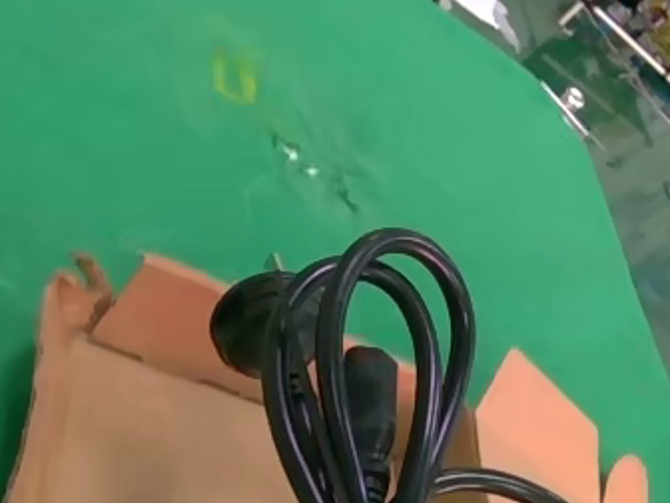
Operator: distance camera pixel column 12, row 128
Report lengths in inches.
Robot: 14.2
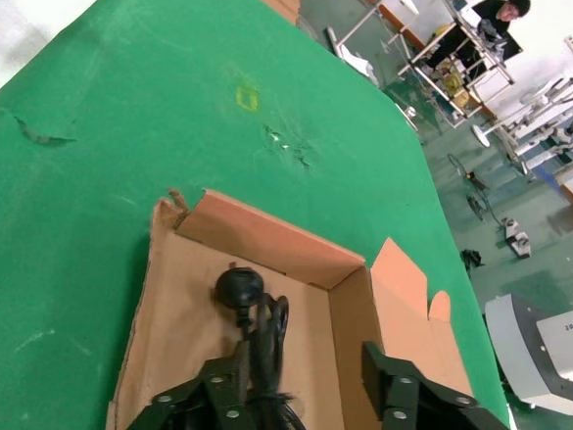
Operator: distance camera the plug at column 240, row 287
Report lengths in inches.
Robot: 11.2
